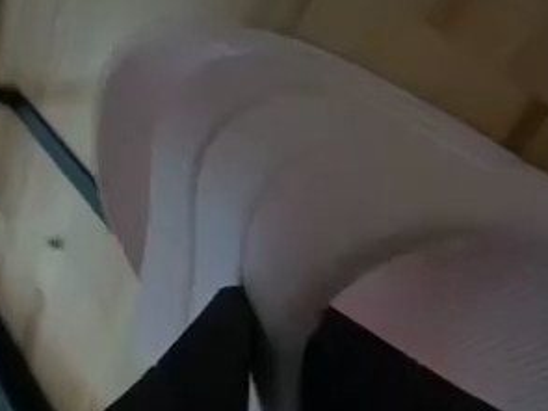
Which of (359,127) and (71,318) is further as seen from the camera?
(71,318)

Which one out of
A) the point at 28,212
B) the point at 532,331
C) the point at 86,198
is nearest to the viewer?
the point at 532,331

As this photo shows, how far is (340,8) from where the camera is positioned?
149 millimetres

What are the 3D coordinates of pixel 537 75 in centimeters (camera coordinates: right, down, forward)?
(5.0, -2.5, 12.2)

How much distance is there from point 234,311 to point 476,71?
7.4 cm

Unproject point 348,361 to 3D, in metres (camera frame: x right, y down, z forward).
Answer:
(0.009, 0.020, 0.077)

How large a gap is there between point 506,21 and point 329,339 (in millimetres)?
77

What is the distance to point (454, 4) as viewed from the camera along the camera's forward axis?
0.428ft

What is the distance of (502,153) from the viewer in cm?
12.8

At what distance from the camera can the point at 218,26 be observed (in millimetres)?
177

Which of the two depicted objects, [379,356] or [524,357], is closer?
[379,356]

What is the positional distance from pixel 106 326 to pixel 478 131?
7.04 inches

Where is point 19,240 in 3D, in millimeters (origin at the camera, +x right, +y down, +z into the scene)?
(-132, 18, 299)

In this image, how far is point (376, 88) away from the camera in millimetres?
143

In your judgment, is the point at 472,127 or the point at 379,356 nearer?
the point at 379,356

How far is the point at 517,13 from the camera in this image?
12.2 cm

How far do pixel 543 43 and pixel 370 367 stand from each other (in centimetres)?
7.8

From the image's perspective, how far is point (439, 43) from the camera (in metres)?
0.134

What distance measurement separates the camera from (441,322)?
0.462ft

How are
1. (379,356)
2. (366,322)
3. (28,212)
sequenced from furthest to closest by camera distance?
(28,212) → (366,322) → (379,356)

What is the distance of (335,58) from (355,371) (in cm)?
9.6

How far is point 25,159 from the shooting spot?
278 millimetres

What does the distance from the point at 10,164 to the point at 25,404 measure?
0.129 metres
